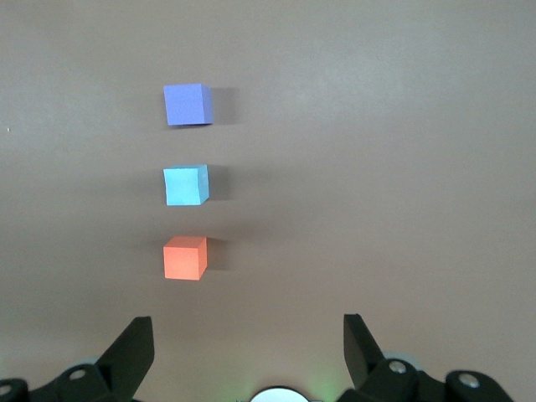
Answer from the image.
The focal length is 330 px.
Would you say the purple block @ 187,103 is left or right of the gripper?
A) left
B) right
A

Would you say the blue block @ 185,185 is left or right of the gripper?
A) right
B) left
B

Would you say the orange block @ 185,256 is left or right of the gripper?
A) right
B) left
B

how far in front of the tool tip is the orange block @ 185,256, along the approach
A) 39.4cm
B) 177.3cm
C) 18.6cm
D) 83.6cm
A

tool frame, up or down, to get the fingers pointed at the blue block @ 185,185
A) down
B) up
B

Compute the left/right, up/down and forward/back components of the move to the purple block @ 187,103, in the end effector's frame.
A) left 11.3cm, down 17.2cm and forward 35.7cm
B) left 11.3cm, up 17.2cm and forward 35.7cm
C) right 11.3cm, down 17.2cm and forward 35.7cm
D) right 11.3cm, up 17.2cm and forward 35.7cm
B

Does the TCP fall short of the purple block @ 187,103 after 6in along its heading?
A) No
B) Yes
B

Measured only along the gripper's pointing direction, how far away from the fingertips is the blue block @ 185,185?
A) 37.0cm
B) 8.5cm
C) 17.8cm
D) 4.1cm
A

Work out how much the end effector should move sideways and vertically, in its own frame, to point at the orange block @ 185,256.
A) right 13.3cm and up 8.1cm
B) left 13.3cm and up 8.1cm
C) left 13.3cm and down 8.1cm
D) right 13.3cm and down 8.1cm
C

